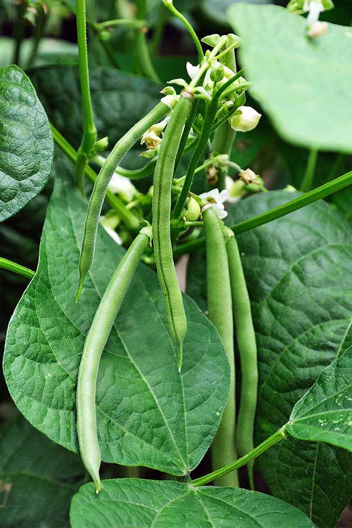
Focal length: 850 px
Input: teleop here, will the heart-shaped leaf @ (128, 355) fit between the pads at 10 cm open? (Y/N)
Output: Y
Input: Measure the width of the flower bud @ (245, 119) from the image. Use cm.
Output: The real-world width of the flower bud @ (245, 119) is close to 1.1 cm.
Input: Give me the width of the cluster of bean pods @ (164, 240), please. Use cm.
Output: From the image, the width of the cluster of bean pods @ (164, 240) is estimated at 6.8 cm.
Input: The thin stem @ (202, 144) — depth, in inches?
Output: The thin stem @ (202, 144) is at a depth of 13.7 in.
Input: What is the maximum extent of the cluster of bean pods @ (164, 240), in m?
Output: Measured along its longest side, the cluster of bean pods @ (164, 240) is about 0.181 m.
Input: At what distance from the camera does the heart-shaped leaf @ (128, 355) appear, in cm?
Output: The heart-shaped leaf @ (128, 355) lies at roughly 37.1 cm from the camera.
